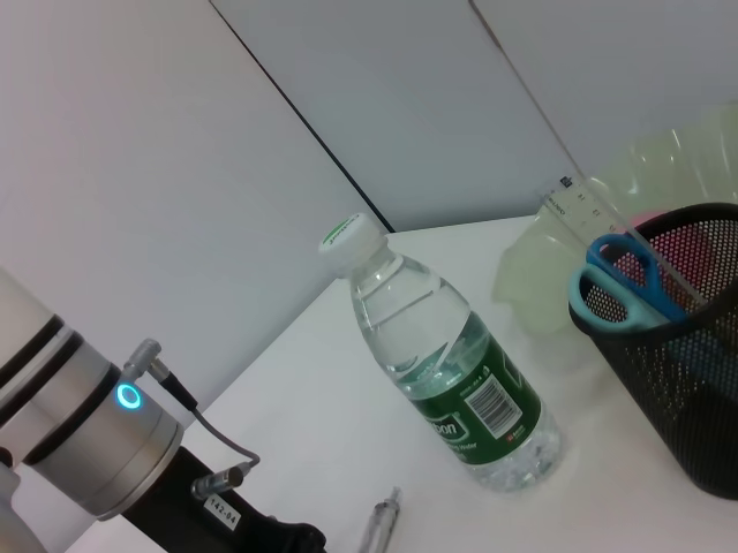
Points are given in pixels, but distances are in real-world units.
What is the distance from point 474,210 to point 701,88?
333 millimetres

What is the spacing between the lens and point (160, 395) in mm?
833

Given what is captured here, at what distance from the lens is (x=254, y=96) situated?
88.3 cm

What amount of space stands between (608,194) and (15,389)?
411 millimetres

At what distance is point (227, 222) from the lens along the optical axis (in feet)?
2.852

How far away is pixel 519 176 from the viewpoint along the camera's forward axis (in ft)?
2.242

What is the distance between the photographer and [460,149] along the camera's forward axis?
0.720 m

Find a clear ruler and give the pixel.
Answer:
(582,206)

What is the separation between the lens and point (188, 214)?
0.844 meters

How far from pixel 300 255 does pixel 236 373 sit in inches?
6.82

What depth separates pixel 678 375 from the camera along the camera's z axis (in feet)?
0.905

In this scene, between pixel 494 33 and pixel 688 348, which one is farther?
pixel 494 33

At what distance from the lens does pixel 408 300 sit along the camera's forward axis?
1.183 ft

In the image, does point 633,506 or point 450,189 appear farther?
point 450,189

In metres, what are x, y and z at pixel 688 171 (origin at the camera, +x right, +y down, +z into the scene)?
(0.218, -0.075, 0.493)

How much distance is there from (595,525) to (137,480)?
229 millimetres

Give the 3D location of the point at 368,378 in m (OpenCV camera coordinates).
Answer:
(-0.008, 0.092, 0.634)
